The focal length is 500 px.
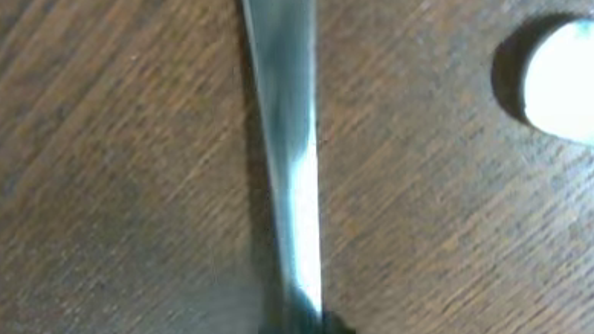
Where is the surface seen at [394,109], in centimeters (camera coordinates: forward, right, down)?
(8.3, 1.6, -1.0)

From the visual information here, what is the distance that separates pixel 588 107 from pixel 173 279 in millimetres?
78

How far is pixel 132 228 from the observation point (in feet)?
0.30

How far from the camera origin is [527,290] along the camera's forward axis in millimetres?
91

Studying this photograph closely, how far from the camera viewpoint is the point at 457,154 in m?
0.09

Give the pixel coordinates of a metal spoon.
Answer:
[283,125]

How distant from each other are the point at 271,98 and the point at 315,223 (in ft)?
0.08

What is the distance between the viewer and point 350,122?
84mm

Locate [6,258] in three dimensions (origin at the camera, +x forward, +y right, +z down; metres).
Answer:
(0.093, -0.054, 0.017)

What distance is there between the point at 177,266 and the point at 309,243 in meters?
0.03

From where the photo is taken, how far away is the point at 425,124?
83 millimetres

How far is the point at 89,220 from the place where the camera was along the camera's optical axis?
0.09 meters

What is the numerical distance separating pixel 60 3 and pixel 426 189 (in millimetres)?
68

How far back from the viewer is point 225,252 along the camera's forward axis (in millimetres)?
91

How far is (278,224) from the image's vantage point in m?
0.09
